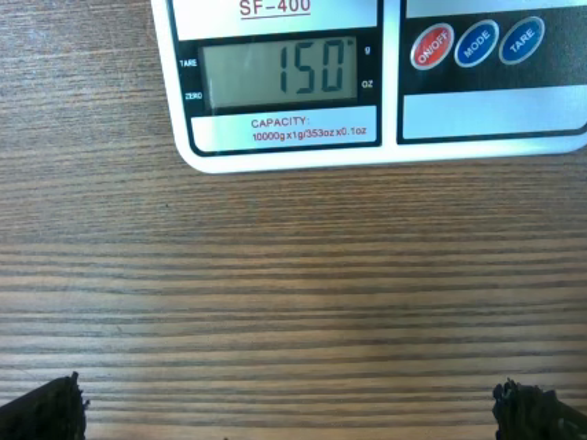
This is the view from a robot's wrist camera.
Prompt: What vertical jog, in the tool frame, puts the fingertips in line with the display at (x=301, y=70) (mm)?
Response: up by 60mm

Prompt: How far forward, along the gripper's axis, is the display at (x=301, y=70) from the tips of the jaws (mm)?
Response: 89mm

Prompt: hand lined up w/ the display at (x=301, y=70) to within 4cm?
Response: no

